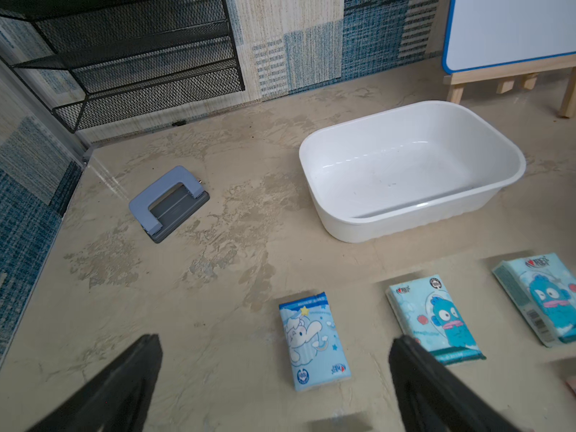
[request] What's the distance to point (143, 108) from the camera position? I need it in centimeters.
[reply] 42.5
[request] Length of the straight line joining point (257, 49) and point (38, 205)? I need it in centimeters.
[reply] 50.8
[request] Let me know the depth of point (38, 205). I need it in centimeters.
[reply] 42.9
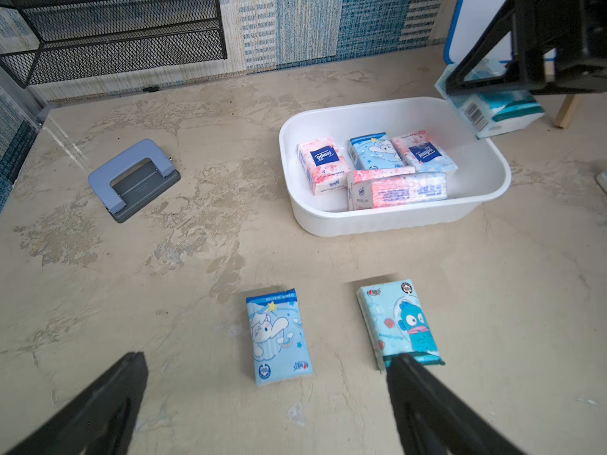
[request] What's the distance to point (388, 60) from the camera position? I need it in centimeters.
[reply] 52.8
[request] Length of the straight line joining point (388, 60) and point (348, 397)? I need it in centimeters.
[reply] 55.2
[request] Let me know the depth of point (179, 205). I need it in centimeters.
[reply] 33.2
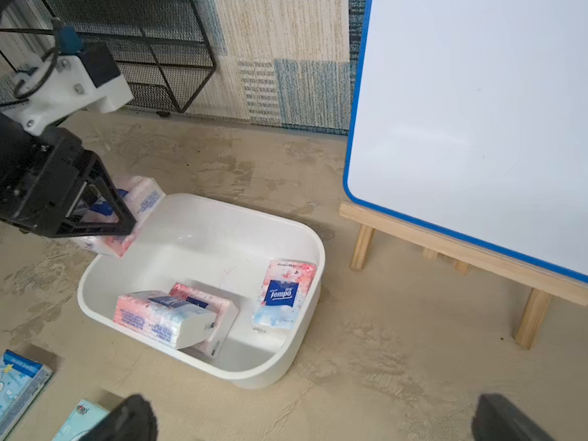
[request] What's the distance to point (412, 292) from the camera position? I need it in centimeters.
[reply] 37.9
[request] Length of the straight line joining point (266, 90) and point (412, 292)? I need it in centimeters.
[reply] 41.5
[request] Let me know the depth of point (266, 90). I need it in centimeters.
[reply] 61.5
